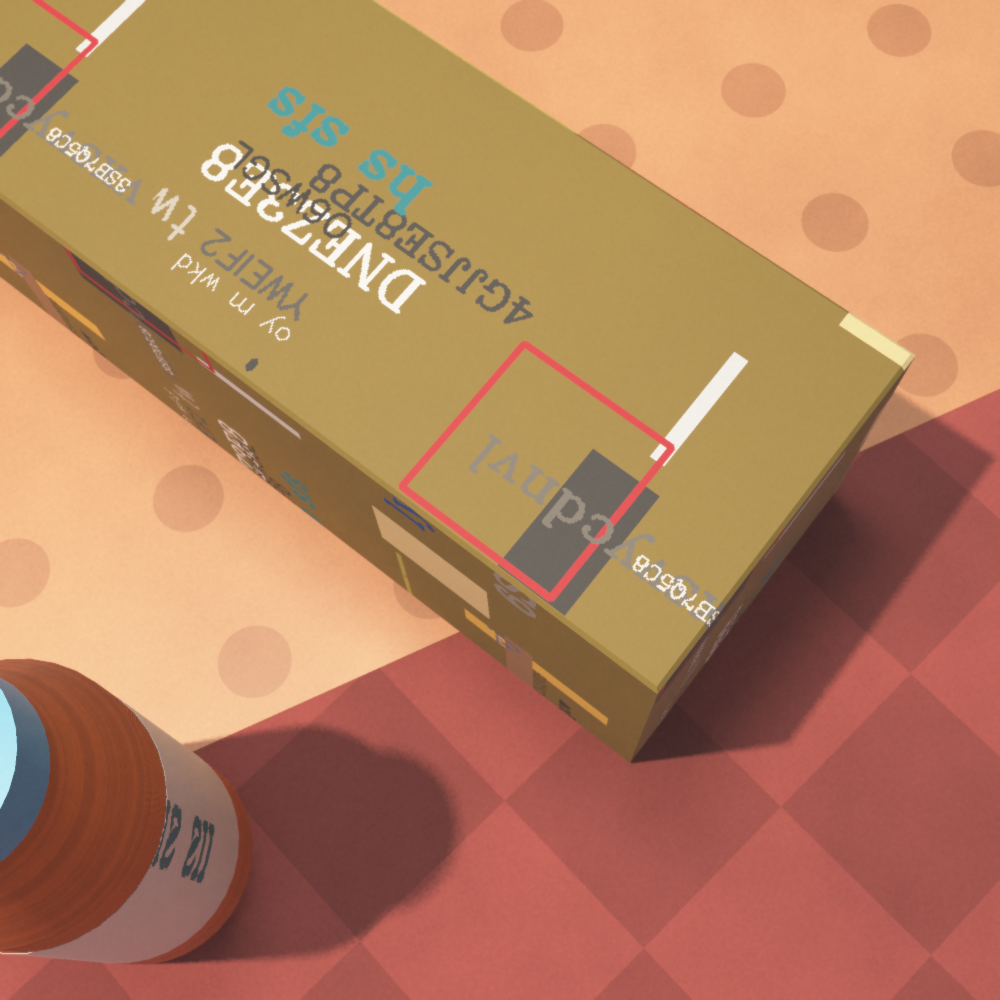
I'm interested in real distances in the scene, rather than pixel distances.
A straight line from the spot at pixel 759,674 to the spot at pixel 351,160 would be 13.7 centimeters long.
Looking at the spot at pixel 46,22 and the spot at pixel 906,129, what sits nearer the lens is the spot at pixel 46,22.
The 3D distance between the spot at pixel 740,362 and the spot at pixel 906,129 comes to 13.3 centimeters.
The spot at pixel 195,886 has a depth from the camera of 25.3 centimeters.
